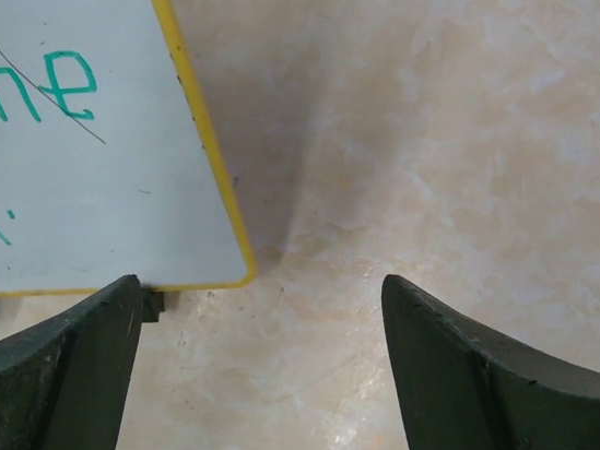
[request] How far is the spot at (91, 439) from me, looking through this camera?
[reply] Seen from the camera, the spot at (91, 439) lies at a depth of 10.2 cm.
[request] Which is at a greater distance from the camera, the spot at (534, 316) or the spot at (427, 372)?
[reply] Looking at the spot at (534, 316) and the spot at (427, 372), the one further back is the spot at (534, 316).
[request] Measure the straight-line distance from the spot at (234, 54) to the spot at (91, 439).
[reply] The distance of the spot at (234, 54) from the spot at (91, 439) is about 28.3 cm.
